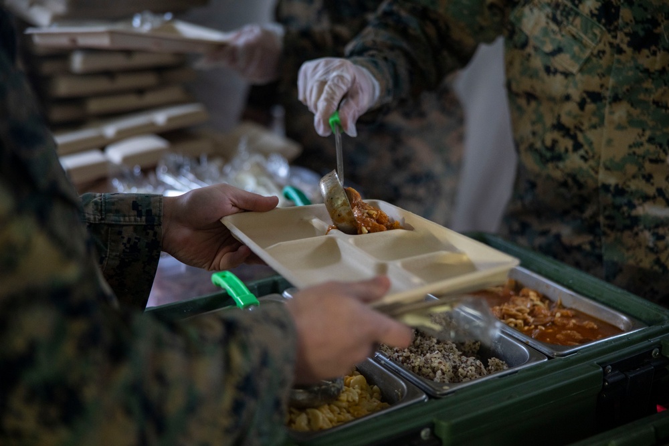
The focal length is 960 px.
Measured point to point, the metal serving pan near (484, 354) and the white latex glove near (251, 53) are 785 millimeters apart.
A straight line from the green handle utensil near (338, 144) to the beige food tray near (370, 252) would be 213 millimeters long.
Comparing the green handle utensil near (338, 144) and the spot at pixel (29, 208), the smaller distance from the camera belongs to the spot at pixel (29, 208).
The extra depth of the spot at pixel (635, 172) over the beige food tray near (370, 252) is 251 millimeters.
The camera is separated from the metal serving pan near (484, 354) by 1022 millimeters.
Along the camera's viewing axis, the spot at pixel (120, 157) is 1524 millimeters out.
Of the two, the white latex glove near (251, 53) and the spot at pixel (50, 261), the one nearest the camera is the spot at pixel (50, 261).
